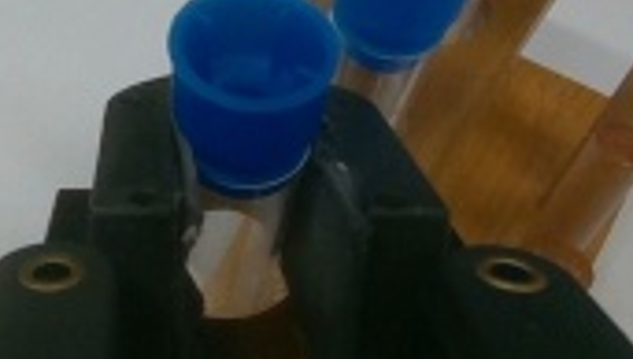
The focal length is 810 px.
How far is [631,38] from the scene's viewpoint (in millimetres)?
275

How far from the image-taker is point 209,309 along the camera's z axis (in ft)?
0.318

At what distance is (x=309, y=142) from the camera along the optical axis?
0.084 metres

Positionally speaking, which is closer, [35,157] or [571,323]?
[571,323]

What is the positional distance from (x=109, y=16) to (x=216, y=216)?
0.592ft

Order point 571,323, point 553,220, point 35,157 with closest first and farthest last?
point 571,323 < point 553,220 < point 35,157

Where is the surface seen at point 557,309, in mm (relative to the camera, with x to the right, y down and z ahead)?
(19, 10, 72)

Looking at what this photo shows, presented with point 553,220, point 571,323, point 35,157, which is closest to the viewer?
point 571,323

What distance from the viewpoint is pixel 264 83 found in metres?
0.083

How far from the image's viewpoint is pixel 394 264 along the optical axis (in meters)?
0.078

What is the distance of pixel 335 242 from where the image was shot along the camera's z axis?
8.2 cm

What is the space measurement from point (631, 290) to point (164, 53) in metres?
0.141

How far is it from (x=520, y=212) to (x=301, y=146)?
0.137m

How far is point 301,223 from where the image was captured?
0.090m

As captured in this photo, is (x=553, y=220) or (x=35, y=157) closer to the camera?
(x=553, y=220)

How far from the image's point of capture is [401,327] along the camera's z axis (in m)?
0.082

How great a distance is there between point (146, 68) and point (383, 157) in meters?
0.169

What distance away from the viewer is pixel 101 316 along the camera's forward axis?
64 millimetres

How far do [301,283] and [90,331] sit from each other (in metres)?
0.034

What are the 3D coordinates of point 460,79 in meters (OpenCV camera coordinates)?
(0.022, -0.016, 0.135)

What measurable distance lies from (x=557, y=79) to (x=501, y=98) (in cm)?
1.8

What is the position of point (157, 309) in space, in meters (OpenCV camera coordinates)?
(-0.015, 0.012, 0.077)
